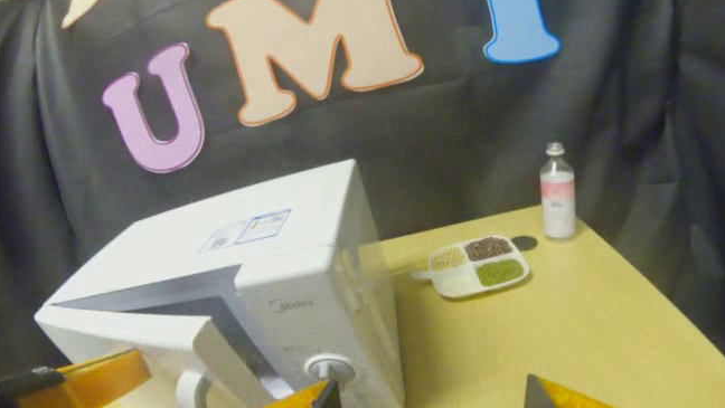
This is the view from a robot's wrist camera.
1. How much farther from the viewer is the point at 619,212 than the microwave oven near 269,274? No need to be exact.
I'd say 43 cm.
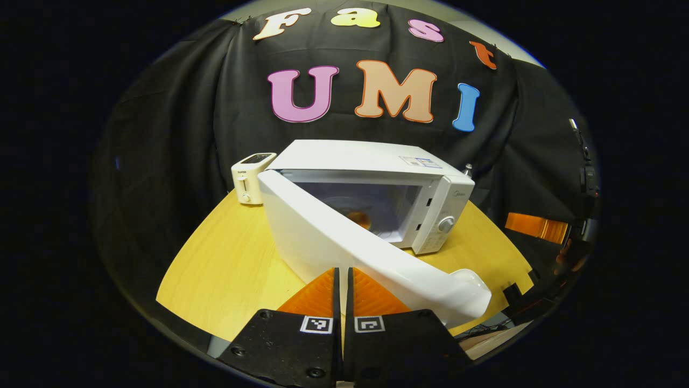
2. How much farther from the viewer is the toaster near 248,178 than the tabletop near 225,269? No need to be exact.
I'd say 20 cm.
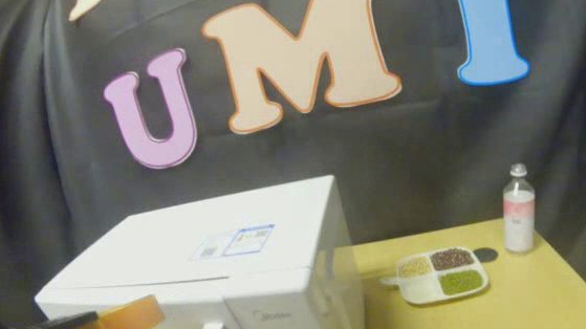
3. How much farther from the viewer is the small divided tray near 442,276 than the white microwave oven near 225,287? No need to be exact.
I'd say 24 cm.
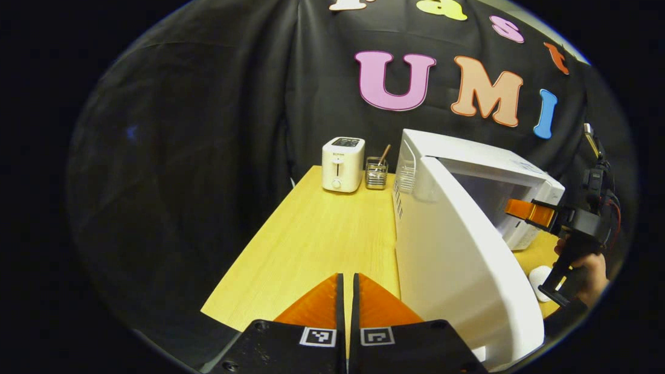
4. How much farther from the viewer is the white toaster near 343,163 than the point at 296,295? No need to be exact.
I'd say 29 cm.
